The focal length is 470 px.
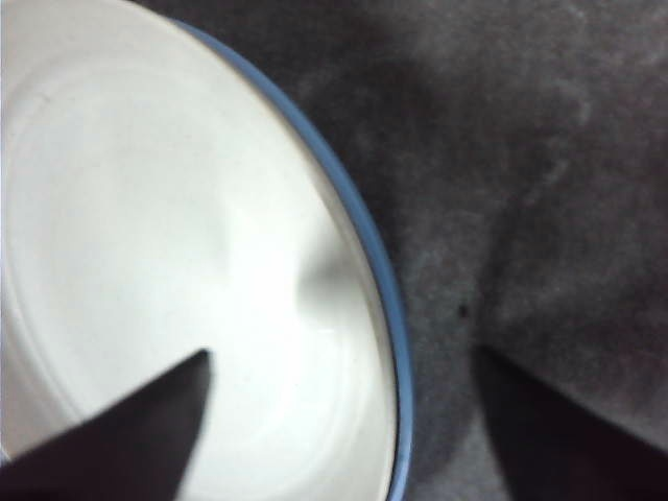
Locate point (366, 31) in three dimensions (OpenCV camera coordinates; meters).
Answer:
(0.007, -0.059, 0.127)

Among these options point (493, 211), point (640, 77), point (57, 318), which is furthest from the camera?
point (57, 318)

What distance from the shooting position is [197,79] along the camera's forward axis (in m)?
0.136

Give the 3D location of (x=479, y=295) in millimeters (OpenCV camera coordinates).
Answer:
(37, 13, 128)

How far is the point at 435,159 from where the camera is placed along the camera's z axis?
0.126 m

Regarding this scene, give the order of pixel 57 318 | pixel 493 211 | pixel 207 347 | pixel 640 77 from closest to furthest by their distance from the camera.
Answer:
1. pixel 640 77
2. pixel 493 211
3. pixel 207 347
4. pixel 57 318

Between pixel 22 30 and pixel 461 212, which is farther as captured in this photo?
pixel 22 30

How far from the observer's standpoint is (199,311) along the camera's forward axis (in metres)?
0.170

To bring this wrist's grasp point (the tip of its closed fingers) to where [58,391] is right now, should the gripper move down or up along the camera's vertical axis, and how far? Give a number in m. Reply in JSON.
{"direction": "down", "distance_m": 0.035}

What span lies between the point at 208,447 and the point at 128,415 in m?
0.113

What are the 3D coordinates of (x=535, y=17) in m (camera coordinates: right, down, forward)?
(0.044, -0.053, 0.107)

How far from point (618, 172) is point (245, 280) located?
110 millimetres

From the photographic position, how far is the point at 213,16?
151 mm

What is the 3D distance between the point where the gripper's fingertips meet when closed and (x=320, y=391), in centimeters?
3.3

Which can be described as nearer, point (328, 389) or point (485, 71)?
point (485, 71)

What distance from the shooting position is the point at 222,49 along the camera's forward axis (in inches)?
5.08

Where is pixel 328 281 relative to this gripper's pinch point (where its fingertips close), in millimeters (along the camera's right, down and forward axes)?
(-5, -20, 17)

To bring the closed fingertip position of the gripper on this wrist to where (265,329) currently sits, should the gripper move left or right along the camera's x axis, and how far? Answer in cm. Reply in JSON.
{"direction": "left", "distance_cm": 2.7}

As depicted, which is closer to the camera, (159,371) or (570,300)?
(570,300)

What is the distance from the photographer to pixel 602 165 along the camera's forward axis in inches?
4.21

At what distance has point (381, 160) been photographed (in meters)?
0.133

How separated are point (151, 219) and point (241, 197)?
0.044 meters

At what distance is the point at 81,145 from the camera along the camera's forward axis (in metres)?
0.170

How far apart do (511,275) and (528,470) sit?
4.7 cm

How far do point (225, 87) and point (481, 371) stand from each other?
102 millimetres

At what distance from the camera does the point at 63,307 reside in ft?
0.665

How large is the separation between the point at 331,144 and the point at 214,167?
39mm
